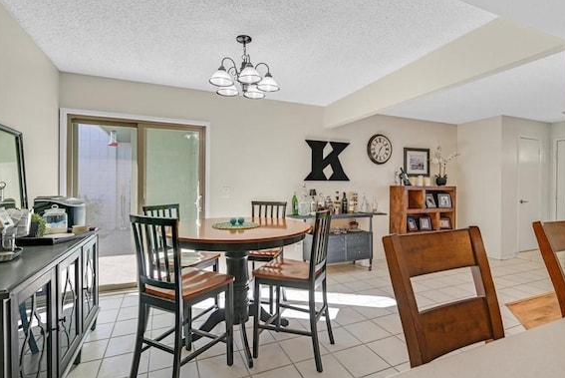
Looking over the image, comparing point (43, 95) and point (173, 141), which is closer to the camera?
point (43, 95)

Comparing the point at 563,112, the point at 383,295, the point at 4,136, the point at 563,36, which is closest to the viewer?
the point at 563,36

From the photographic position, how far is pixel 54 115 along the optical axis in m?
3.13

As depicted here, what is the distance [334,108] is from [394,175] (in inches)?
64.0

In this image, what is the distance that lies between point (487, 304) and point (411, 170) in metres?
4.56

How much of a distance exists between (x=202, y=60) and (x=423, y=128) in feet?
13.3

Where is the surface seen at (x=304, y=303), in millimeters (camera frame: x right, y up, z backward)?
(223, -1145, -3085)

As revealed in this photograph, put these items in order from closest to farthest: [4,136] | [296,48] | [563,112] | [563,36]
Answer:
[563,36], [4,136], [296,48], [563,112]

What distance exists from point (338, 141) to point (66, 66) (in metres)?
3.41

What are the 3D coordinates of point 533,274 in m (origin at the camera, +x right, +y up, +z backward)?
(3.41, -1.16, -4.09)

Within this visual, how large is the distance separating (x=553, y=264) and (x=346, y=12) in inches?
73.7

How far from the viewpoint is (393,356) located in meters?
2.17

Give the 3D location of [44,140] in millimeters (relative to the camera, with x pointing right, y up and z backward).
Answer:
(-2179, 449, -2865)

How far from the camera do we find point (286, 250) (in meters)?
4.34

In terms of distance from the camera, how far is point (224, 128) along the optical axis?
13.0 feet

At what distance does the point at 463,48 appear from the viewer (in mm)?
2427

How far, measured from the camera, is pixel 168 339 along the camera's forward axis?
2478 mm

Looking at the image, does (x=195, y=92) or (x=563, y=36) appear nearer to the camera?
(x=563, y=36)

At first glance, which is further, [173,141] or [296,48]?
[173,141]

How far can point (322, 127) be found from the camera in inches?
178

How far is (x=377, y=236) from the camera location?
499cm

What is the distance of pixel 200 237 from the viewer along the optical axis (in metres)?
2.04

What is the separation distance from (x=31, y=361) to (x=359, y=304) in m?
2.59
